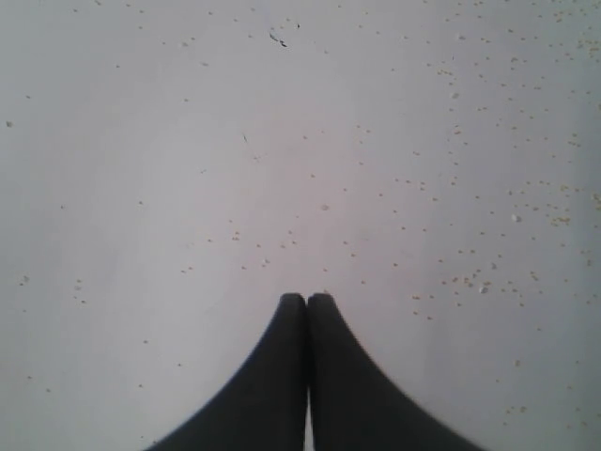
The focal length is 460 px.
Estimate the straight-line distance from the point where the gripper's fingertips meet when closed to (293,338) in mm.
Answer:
29

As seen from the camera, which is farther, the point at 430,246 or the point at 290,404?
the point at 430,246

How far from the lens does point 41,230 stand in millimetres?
309

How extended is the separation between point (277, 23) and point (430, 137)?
0.128 metres

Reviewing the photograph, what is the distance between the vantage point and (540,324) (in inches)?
11.10

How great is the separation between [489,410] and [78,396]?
0.837 ft

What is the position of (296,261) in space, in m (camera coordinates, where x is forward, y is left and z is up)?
(0.296, 0.002, -0.037)

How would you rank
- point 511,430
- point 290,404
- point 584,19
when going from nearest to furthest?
point 290,404 < point 511,430 < point 584,19

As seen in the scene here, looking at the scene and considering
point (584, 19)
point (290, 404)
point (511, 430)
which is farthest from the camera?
point (584, 19)

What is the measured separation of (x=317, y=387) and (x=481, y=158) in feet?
0.821

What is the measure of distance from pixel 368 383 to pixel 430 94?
0.258m

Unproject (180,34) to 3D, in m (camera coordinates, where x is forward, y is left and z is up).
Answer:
(0.318, 0.081, 0.116)

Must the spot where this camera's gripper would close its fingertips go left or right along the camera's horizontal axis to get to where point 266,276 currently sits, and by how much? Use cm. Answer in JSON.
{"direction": "left", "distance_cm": 2.3}

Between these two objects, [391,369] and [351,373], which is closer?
[351,373]

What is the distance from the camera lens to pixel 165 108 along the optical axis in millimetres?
313

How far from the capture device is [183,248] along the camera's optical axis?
30.2 cm

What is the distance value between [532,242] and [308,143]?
0.153 meters

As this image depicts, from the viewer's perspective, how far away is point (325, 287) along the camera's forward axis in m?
0.293

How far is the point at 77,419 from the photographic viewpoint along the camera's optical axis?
29.6 centimetres

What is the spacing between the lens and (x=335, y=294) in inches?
11.51

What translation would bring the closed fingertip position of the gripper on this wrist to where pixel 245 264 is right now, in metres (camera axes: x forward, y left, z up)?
(0.178, 0.036, -0.007)

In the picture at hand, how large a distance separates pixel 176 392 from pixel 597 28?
355 millimetres

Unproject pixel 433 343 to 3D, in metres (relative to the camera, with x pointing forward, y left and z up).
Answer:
(0.285, -0.082, -0.085)

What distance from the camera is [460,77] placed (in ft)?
0.991

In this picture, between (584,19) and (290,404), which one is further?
(584,19)

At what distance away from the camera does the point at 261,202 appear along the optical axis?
0.989ft

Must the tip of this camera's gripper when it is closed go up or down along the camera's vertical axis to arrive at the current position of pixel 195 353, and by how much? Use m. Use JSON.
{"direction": "down", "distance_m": 0.063}
